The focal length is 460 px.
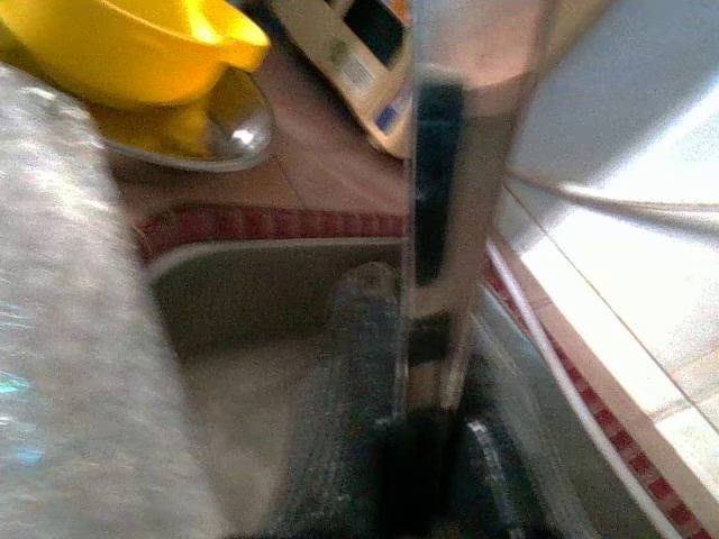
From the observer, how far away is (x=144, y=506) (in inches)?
3.74

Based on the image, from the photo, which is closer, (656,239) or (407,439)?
(407,439)

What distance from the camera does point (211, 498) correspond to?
0.105 m

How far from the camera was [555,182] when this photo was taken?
0.429 meters

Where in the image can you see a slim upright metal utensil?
[449, 168]

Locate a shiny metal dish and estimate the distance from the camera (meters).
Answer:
(224, 130), 0.240 meters

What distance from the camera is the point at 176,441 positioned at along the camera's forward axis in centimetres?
10.7

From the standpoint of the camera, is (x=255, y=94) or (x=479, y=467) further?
(x=255, y=94)

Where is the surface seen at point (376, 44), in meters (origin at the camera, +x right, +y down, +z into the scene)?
(0.015, -0.168, 0.350)

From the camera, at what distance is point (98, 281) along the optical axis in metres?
0.120

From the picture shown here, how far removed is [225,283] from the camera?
0.820 feet

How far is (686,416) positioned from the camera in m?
0.372

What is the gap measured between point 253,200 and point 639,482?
1.074 feet

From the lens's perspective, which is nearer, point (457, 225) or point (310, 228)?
point (457, 225)

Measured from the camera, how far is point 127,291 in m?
0.124

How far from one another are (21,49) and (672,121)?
440mm

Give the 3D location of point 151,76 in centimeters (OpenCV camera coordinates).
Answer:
(-9.0, -8.0, 19.6)

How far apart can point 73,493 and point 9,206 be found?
0.252ft
